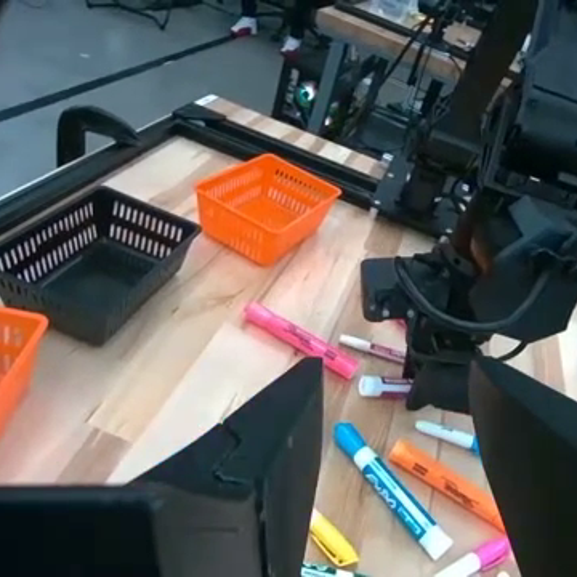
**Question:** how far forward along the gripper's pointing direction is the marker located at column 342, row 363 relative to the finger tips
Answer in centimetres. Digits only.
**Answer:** 32.6

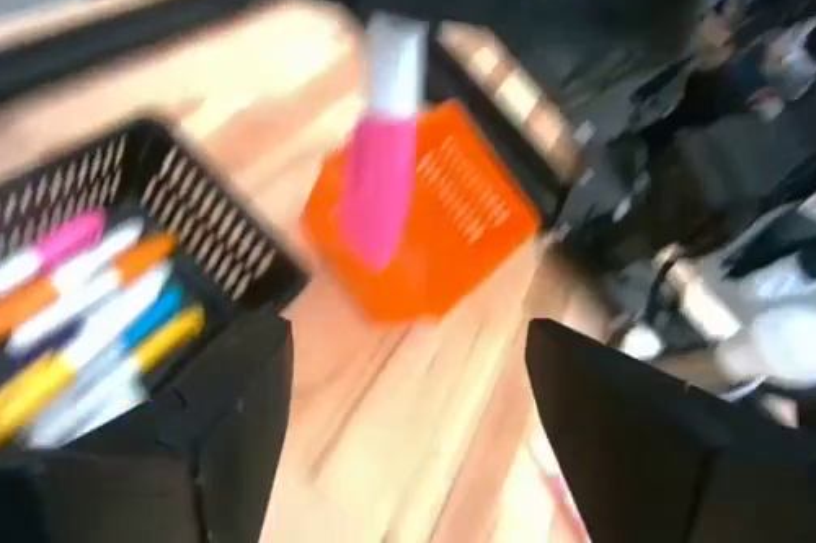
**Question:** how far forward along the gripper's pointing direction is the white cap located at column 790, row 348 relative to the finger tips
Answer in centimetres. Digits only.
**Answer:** 23.3

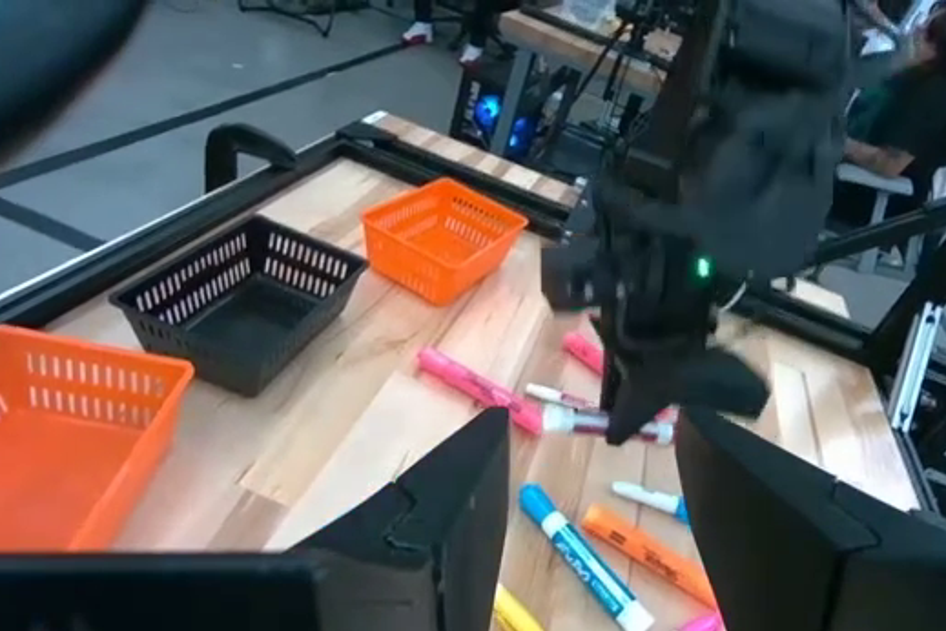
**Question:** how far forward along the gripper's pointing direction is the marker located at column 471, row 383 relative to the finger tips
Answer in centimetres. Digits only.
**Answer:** 34.3

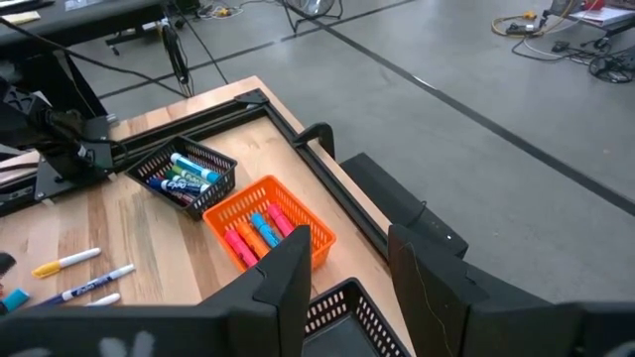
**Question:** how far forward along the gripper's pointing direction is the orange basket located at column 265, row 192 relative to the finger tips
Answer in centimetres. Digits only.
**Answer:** 34.3

